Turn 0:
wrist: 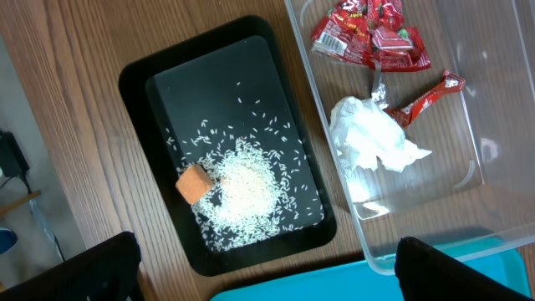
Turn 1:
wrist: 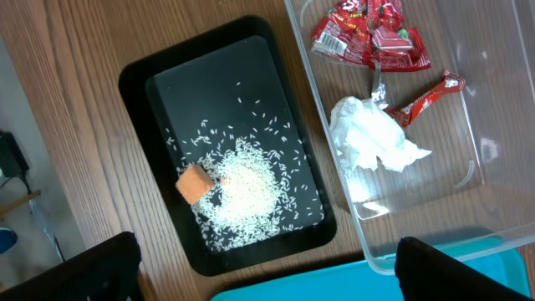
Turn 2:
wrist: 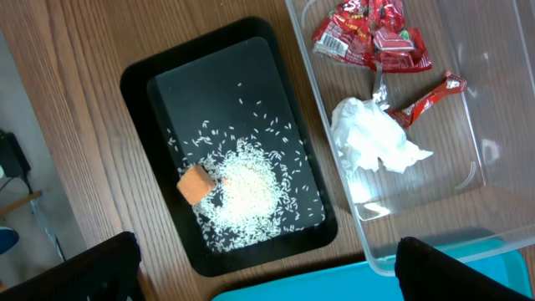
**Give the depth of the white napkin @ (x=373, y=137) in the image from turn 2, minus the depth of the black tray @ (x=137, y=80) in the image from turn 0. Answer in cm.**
-5.3

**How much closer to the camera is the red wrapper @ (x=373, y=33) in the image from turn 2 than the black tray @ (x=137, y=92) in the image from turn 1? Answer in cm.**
4.7

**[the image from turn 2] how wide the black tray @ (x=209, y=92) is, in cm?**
19.0

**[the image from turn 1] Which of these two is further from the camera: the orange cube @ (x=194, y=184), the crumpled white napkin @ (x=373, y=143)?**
orange cube

